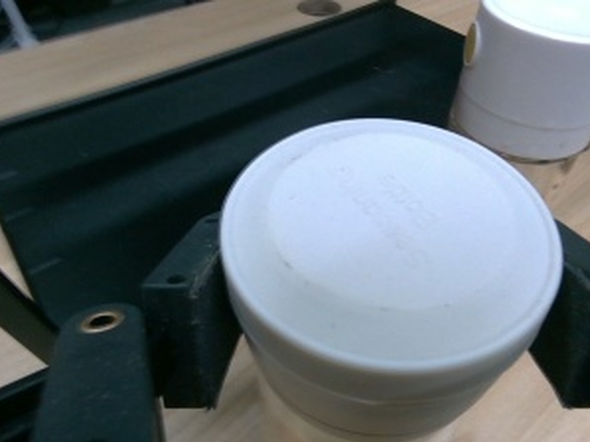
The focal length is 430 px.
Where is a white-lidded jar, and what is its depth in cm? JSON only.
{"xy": [391, 251], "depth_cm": 7.3}
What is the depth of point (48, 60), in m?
0.375
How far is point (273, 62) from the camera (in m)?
0.357
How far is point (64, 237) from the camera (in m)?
0.224
